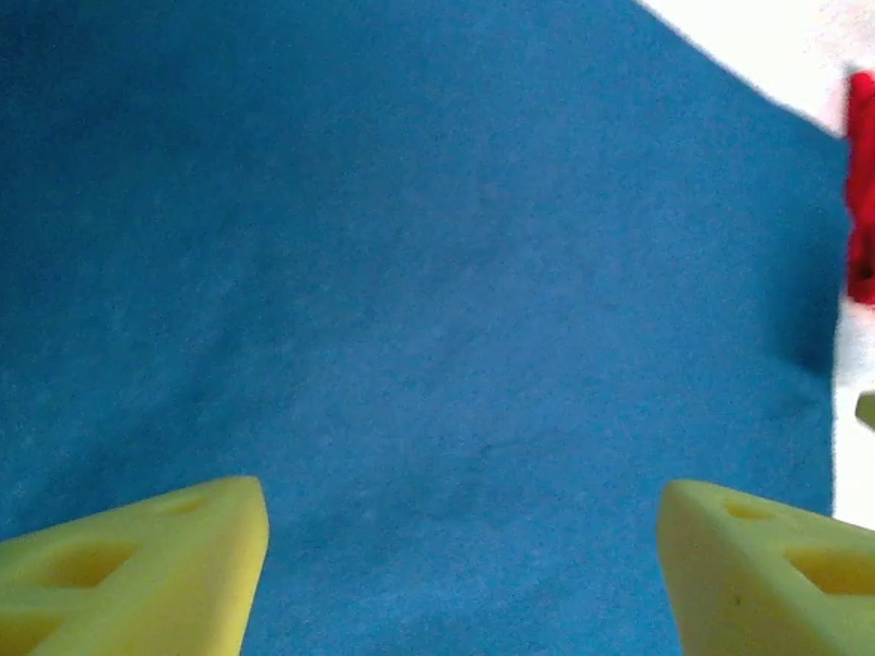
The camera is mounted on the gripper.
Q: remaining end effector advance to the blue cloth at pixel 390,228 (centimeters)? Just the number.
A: 11.3
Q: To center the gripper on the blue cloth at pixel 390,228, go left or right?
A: left
